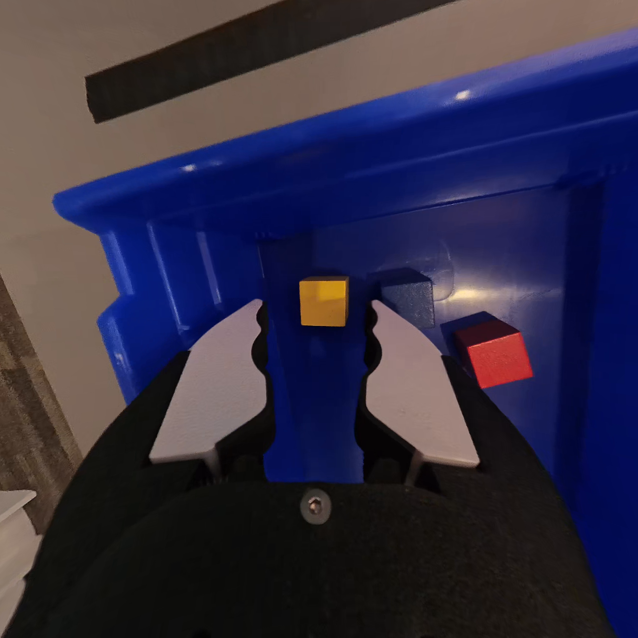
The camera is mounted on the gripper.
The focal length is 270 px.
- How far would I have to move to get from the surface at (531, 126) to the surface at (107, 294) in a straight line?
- 25.5cm
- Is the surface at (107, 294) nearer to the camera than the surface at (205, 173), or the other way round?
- the surface at (205, 173)
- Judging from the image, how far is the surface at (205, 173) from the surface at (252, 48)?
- 13.3cm
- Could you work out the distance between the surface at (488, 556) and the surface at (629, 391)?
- 15.3cm
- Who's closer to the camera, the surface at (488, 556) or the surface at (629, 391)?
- the surface at (488, 556)
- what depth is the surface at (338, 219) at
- 14.5cm
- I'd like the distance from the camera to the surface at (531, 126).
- 6.6cm
